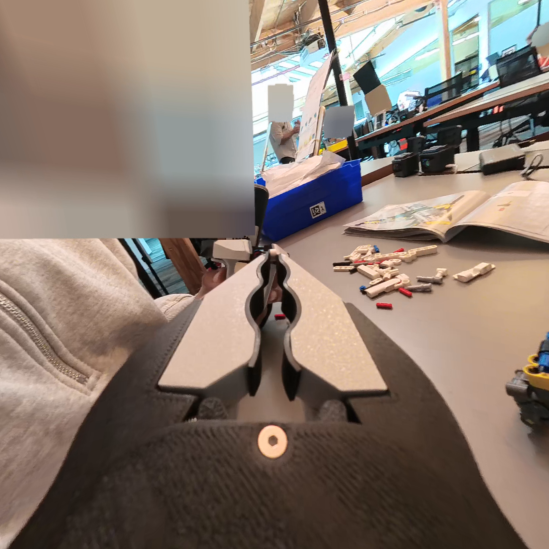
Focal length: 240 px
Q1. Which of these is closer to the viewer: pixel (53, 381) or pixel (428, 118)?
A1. Pixel (53, 381).

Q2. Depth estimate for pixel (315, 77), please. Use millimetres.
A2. Approximately 1302 millimeters.

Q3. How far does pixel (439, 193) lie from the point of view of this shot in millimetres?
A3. Approximately 484 millimeters.

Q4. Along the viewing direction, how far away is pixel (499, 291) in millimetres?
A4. Approximately 214 millimeters.

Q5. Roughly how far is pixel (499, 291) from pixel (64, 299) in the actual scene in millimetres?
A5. Approximately 364 millimeters.

